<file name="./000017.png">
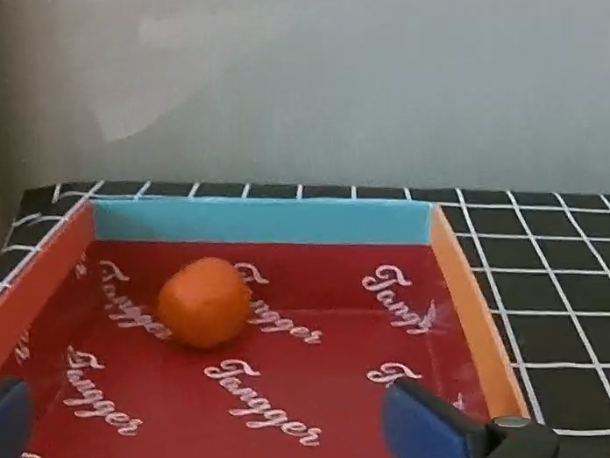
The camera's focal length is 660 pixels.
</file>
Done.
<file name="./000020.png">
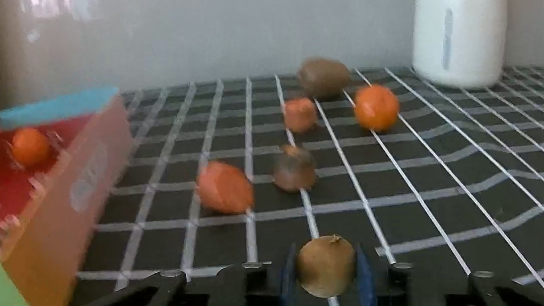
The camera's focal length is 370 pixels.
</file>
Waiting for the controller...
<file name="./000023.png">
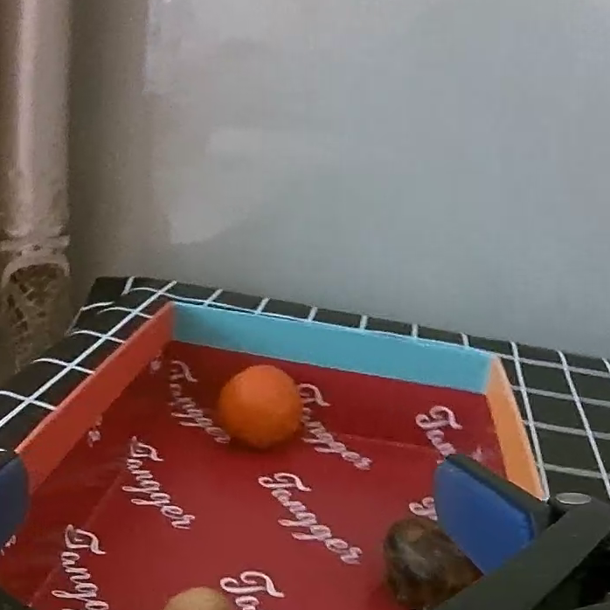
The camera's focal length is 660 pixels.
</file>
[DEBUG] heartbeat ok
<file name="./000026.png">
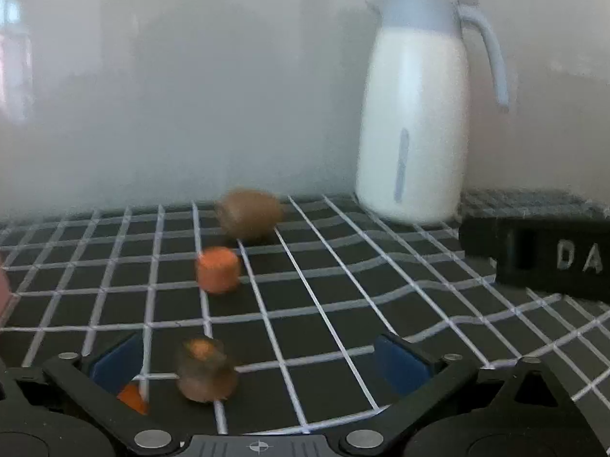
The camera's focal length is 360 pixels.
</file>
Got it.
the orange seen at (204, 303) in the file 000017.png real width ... 4.0 cm
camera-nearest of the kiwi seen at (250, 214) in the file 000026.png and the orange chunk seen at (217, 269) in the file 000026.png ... the orange chunk
